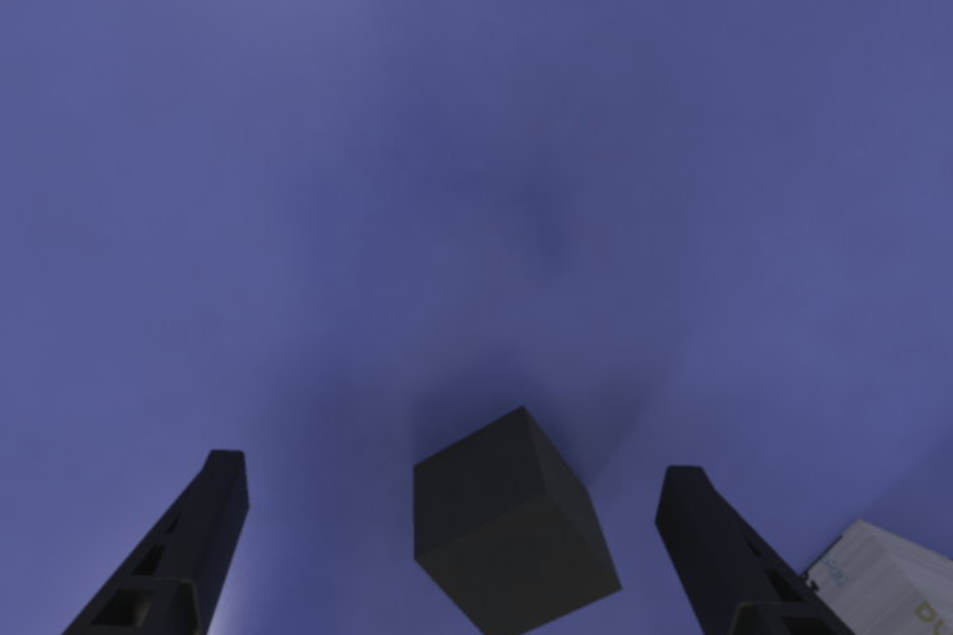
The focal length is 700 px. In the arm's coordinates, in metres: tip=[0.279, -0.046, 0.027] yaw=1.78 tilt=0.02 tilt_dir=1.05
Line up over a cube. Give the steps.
Cube: pixel (509, 530)
Spot straight below the gripper: (438, 342)
Gap right in the picture ≈ 0.019 m
Gap up in the picture ≈ -0.035 m
Picture right, in the arm's axes = (cos(yaw), sin(yaw)) = (cos(1.78), sin(1.78)) = (-0.208, 0.978)
Picture up, in the arm's axes = (-sin(yaw), cos(yaw)) = (-0.978, -0.208)
Move = gap right × picture right + gap up × picture up = 0.019 × (-0.208, 0.978) + (-0.035) × (-0.978, -0.208) = (0.030, 0.026) m
Goal = tip + move = (0.279, -0.046) + (0.030, 0.026) = (0.309, -0.020) m
Length of the move = √(0.030² + 0.026²) = 0.040 m
Lined up already (within 0.02 m)? 0.040 ≥ 0.02, so no
